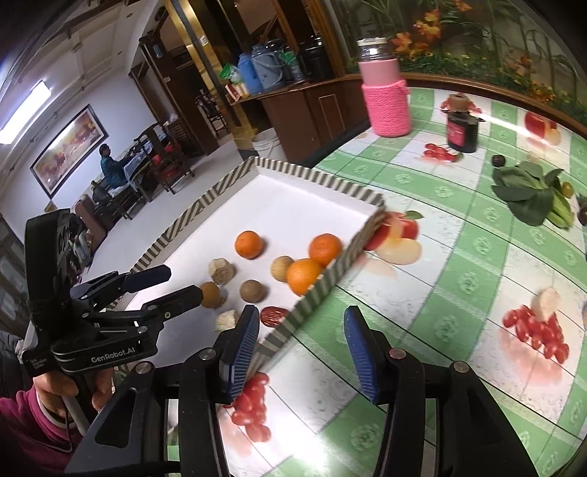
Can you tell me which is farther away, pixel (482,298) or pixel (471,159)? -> Pixel (471,159)
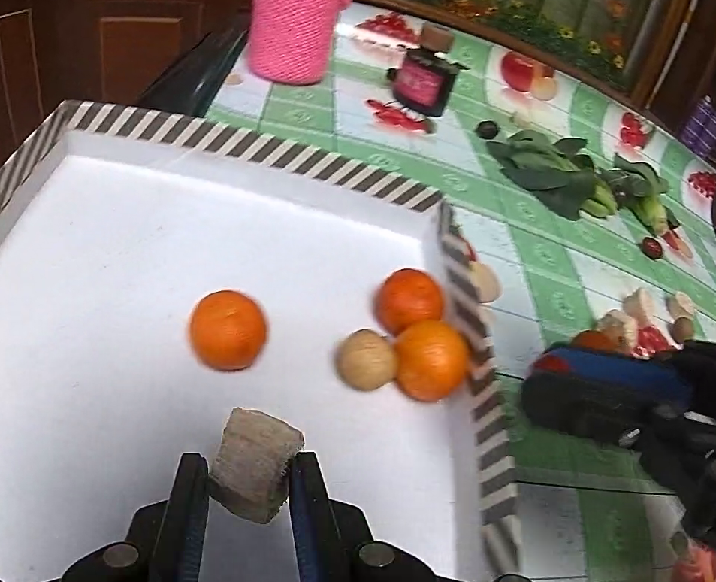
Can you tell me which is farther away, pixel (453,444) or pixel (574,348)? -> Pixel (453,444)
